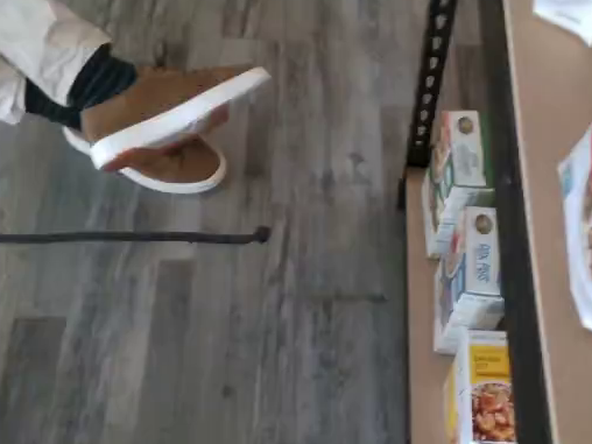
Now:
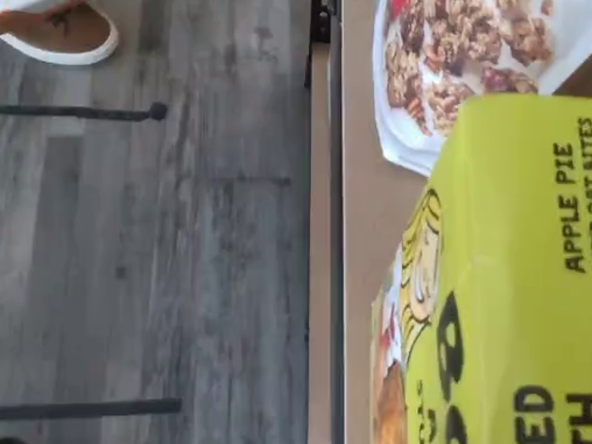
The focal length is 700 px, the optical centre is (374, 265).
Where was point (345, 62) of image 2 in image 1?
[532, 234]
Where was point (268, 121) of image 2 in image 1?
[364, 242]
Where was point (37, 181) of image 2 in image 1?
[150, 302]
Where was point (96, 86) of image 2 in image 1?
[206, 213]
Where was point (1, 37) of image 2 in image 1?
[121, 171]
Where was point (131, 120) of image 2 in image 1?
[237, 243]
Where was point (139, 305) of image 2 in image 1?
[243, 424]
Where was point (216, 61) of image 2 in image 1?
[314, 186]
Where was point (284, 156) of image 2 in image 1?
[380, 275]
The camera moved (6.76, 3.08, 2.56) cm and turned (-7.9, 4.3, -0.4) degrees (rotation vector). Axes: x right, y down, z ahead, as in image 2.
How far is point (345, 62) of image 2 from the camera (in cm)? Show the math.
Same point in image 1: (532, 234)
Lens distortion: small
Without the rotation = (532, 234) rotated by (7.9, -4.3, 0.4) degrees = (480, 138)
Parallax in x = 480 - 345 = 135 px
Pixels from centre = 480 - 374 = 106 px
Depth = (focal length × move right - pixels from centre × move ahead) / parallax = (700 × 6.76 - 106 × 2.56) / 135 = (4732 - 271.36) / 135 = 4460.64 / 135 = 33.0 cm
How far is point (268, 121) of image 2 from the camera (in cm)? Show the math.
Same point in image 1: (364, 242)
Lens distortion: small
Without the rotation = (364, 242) rotated by (7.9, -4.3, 0.4) degrees = (311, 144)
Parallax in x = 311 - 268 = 43 px
Pixels from centre = 311 - 374 = -63 px
Depth = (focal length × move right - pixels from centre × move ahead) / parallax = (700 × 6.76 - (-63) × 2.56) / 43 = (4732 - (-161.28)) / 43 = 4893.28 / 43 = 113.8 cm
